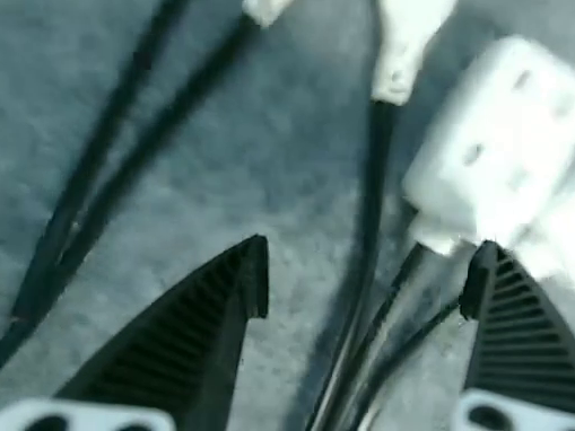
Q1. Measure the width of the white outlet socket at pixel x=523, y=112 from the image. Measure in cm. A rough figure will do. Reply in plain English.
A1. I'd say 3 centimetres.

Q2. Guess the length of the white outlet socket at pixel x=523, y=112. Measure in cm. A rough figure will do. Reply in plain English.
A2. It's about 5 centimetres long.

